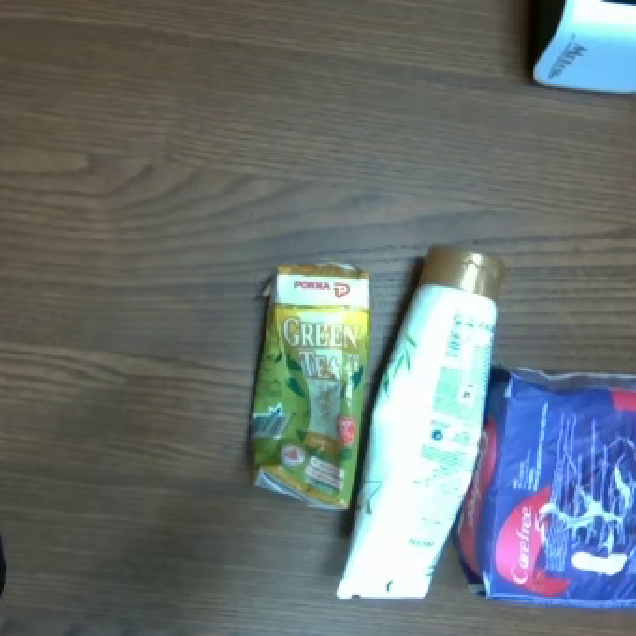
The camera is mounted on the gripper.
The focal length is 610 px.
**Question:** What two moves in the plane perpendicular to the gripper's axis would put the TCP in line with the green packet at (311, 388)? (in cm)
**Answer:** 0.1 cm to the right / 10.5 cm down

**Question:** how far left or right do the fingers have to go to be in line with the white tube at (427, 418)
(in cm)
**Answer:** 6.8 cm to the right

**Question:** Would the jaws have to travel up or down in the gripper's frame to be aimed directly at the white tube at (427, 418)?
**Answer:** down

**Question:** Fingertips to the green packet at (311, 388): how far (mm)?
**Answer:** 245 mm

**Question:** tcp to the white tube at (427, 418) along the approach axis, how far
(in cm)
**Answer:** 22.7 cm

